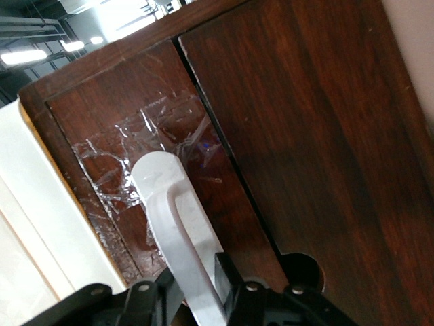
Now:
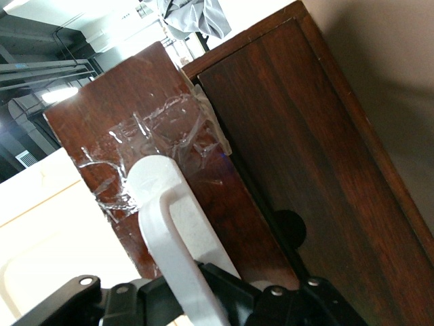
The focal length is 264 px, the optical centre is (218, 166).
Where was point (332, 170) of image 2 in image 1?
[370, 199]
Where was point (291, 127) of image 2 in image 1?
[318, 133]
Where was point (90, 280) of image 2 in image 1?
on the gripper
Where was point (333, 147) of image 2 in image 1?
[376, 166]
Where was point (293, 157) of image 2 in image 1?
[318, 178]
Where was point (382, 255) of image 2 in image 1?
[424, 317]
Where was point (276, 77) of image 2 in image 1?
[304, 52]
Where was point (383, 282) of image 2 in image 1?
out of view
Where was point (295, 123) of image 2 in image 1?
[325, 127]
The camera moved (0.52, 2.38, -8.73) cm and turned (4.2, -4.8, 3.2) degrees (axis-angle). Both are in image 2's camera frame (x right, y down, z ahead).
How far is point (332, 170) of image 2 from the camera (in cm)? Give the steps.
Same point in image 1: (370, 199)
Lens distortion: small
Corrected for the turn = (370, 199) rotated by (-4.2, 4.8, -3.2) degrees = (405, 211)
Parallax in x = 405 - 332 = 73 px
Pixels from centre = 405 - 218 = 187 px
Depth = (focal length · move right - pixels from centre · move ahead) / parallax = (264 · 0.52 - 187 · (-8.73)) / 73 = (137.28 - (-1632.51)) / 73 = 1769.79 / 73 = 24.2 cm
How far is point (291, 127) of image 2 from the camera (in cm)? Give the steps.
Same point in image 1: (318, 133)
Lens distortion: small
Corrected for the turn = (318, 133) rotated by (-4.2, 4.8, -3.2) degrees = (342, 145)
Parallax in x = 342 - 291 = 51 px
Pixels from centre = 342 - 218 = 124 px
Depth = (focal length · move right - pixels from centre · move ahead) / parallax = (264 · 0.52 - 124 · (-8.73)) / 51 = (137.28 - (-1082.52)) / 51 = 1219.8 / 51 = 23.9 cm
